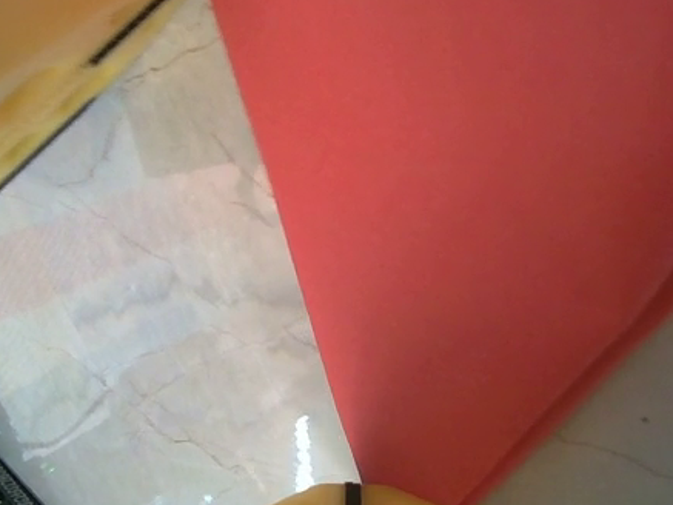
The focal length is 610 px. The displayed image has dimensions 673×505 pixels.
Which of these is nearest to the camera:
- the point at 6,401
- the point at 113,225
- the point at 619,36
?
the point at 619,36

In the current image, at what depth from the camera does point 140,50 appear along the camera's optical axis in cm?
8.7

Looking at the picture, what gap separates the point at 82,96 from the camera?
8.4cm

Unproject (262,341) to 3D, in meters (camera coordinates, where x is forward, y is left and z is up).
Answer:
(0.101, 0.012, -0.015)

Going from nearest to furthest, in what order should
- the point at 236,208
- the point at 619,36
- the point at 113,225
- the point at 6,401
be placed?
1. the point at 619,36
2. the point at 236,208
3. the point at 113,225
4. the point at 6,401

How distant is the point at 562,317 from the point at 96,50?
0.06 m

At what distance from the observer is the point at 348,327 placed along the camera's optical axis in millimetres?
82

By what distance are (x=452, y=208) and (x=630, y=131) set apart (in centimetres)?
1.9

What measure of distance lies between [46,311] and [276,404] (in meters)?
0.10

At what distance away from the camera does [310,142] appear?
0.08 m

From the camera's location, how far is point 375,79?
6.5cm

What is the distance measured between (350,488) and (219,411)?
4.7 cm

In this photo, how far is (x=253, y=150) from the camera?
0.08 meters

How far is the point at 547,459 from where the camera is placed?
6.9 cm

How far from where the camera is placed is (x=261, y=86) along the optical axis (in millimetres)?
78

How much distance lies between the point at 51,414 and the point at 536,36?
0.23 m

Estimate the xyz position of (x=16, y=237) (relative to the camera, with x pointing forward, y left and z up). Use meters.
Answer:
(0.167, 0.088, 0.004)

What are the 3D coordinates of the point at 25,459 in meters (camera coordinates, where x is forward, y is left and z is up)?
(0.297, 0.156, -0.104)

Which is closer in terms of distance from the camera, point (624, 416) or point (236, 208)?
point (624, 416)

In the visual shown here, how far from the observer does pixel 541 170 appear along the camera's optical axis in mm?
56

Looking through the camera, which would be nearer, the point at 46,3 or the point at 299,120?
the point at 46,3
